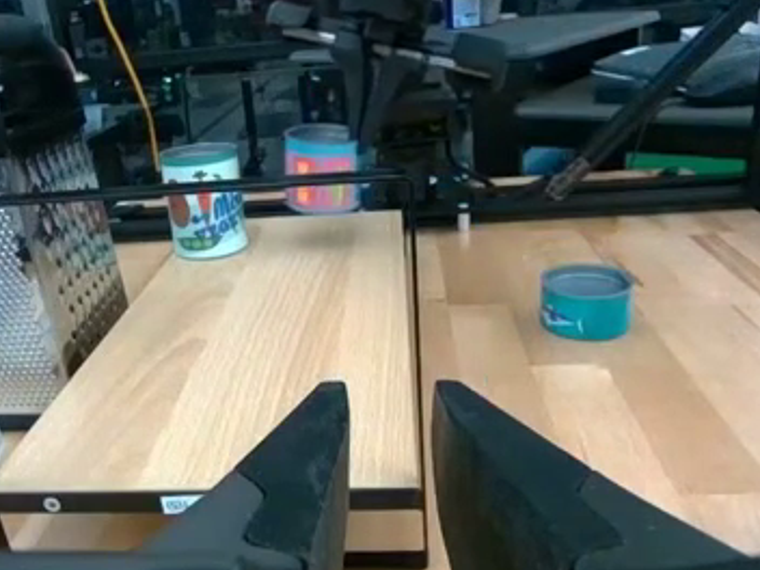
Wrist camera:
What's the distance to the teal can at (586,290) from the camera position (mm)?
About 510 mm.
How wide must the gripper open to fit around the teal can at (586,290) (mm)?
About 58 mm.
